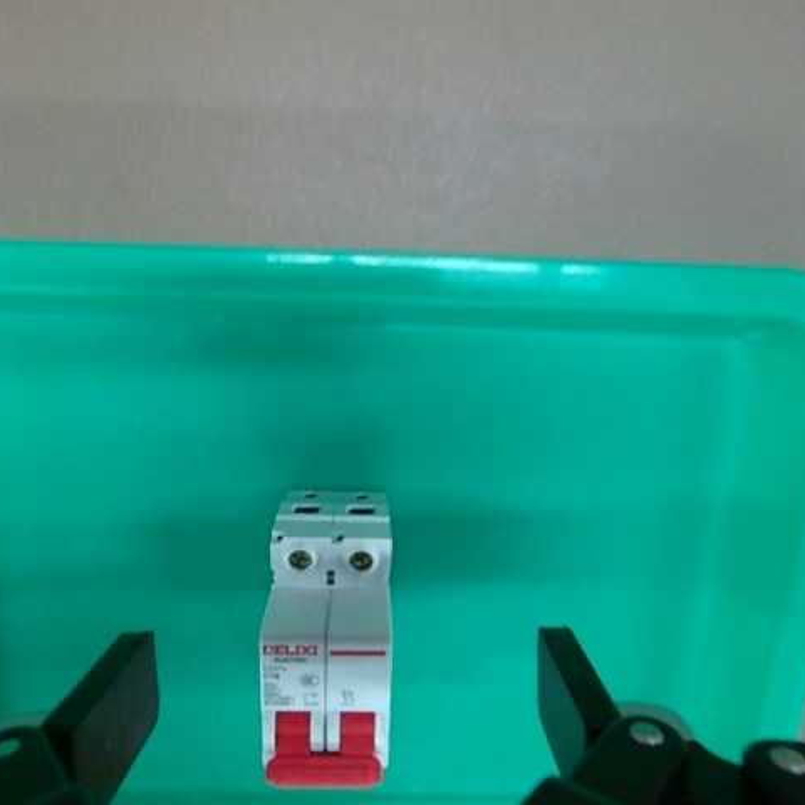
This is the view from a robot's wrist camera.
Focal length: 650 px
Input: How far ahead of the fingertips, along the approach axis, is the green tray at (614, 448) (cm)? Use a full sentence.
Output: The gripper's remaining advance to be level with the green tray at (614, 448) is 7.1 cm.
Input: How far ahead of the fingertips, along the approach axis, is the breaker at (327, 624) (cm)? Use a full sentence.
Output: The gripper's remaining advance to be level with the breaker at (327, 624) is 1.4 cm.
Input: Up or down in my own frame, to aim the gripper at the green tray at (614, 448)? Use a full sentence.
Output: To aim directly at the green tray at (614, 448), the end effector must shift, in its own frame, up.
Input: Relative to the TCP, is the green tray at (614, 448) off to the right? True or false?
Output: True
